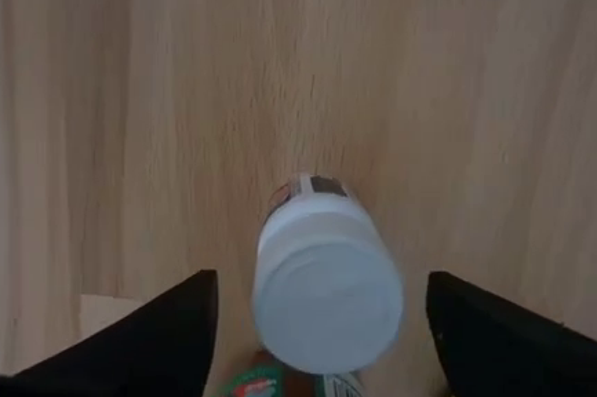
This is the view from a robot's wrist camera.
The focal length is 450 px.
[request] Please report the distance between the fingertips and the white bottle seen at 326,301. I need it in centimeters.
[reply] I'd put it at 1.6 centimeters.
